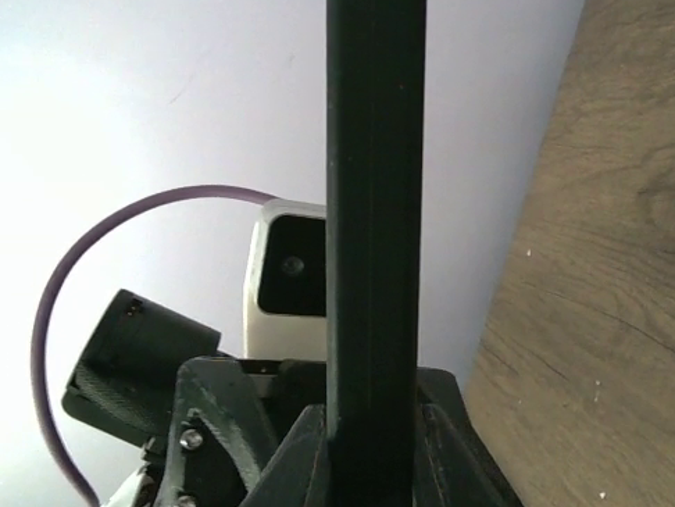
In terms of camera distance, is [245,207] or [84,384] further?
[245,207]

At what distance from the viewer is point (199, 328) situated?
293 millimetres

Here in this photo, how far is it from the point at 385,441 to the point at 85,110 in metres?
0.641

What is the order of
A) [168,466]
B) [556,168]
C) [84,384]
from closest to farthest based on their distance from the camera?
1. [168,466]
2. [84,384]
3. [556,168]

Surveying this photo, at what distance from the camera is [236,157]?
64.0cm

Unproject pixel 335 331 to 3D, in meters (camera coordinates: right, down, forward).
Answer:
(0.000, 0.010, 0.068)

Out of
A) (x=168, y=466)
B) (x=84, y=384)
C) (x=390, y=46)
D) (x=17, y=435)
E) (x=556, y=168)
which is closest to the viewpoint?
(x=390, y=46)

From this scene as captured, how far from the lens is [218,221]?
65.2 centimetres

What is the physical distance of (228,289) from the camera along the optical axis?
669 mm

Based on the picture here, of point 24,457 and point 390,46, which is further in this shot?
point 24,457

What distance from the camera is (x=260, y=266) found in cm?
20.8

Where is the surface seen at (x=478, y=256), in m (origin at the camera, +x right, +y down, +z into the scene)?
(0.181, 0.003, 0.686)

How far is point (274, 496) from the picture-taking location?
64 mm

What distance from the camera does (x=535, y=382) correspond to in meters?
0.495

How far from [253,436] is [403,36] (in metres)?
0.127

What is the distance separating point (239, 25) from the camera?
0.612 metres

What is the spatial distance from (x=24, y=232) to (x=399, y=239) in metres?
0.679

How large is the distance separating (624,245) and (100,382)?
37.4cm

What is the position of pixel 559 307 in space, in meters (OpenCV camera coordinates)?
(0.202, 0.049, 0.483)

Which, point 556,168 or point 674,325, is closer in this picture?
point 674,325

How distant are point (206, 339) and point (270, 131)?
39.6 centimetres

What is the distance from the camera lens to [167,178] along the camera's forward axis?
636 mm

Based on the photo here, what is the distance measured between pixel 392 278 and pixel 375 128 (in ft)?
0.058
